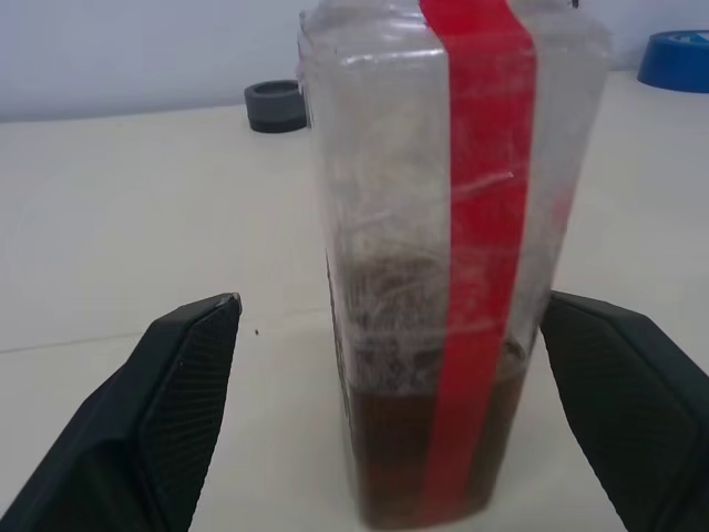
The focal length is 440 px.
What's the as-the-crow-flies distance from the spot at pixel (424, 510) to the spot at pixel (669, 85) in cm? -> About 55.5 centimeters, straight-line.
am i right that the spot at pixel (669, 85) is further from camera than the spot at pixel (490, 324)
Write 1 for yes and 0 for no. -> 1
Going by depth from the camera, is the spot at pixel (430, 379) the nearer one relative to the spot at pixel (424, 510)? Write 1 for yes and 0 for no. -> 1
